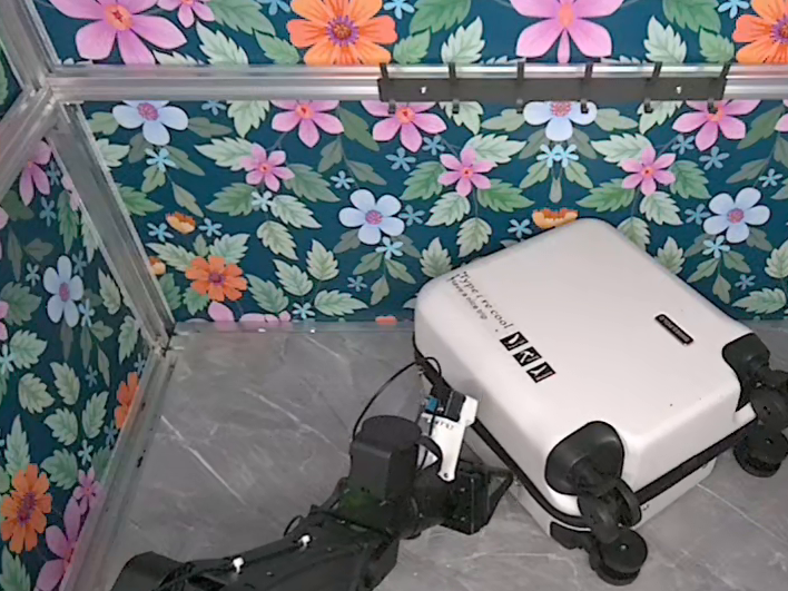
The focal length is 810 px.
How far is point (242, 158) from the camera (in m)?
1.03
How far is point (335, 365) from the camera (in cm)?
117.9
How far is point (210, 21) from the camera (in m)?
0.90
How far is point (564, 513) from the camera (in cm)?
88.3
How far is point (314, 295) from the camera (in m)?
1.22
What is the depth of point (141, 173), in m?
1.05
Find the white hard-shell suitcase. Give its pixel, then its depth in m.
(585, 363), 0.901 m
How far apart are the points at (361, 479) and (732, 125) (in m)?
0.65
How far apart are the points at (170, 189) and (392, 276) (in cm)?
31.4
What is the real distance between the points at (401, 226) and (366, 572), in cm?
58.0
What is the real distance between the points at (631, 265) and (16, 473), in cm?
76.4
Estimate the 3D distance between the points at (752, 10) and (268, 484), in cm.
80.6
